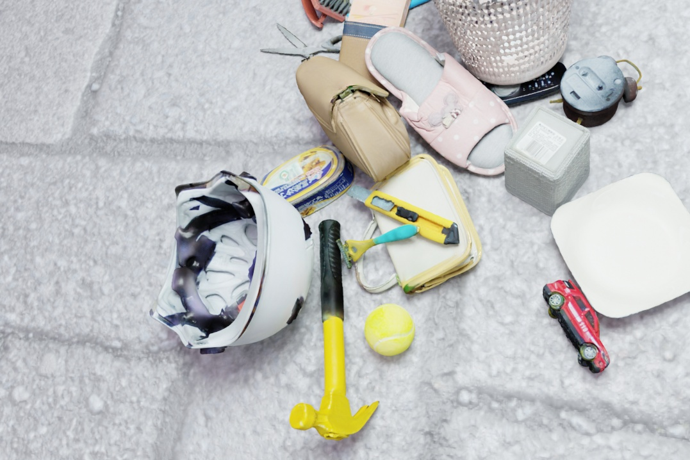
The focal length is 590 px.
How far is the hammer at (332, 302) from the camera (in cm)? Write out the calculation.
Edges: (336, 220), (304, 430)
Actual span across the view ≈ 27.6 cm
Span in the image = √((336 - 304)² + (430 - 220)²) = 212 px
Distance = focal length × actual span / span in the image = 590 × 27.6 / 212 = 76.8 cm
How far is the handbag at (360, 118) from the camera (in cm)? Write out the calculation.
Edges: (314, 55), (392, 172)
Actual span across the view ≈ 19.2 cm
Span in the image = √((392 - 314)² + (172 - 55)²) = 141 px
Distance = focal length × actual span / span in the image = 590 × 19.2 / 141 = 80.3 cm
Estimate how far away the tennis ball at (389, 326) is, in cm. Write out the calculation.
Edges: (389, 303), (389, 356)
Actual span across the view ≈ 6.8 cm
Span in the image = 356 - 303 = 53 px
Distance = focal length × actual span / span in the image = 590 × 6.8 / 53 = 75.7 cm
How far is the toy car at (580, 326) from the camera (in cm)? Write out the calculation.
Edges: (551, 282), (604, 369)
Actual span across the view ≈ 12.3 cm
Span in the image = √((604 - 551)² + (369 - 282)²) = 102 px
Distance = focal length × actual span / span in the image = 590 × 12.3 / 102 = 71.1 cm
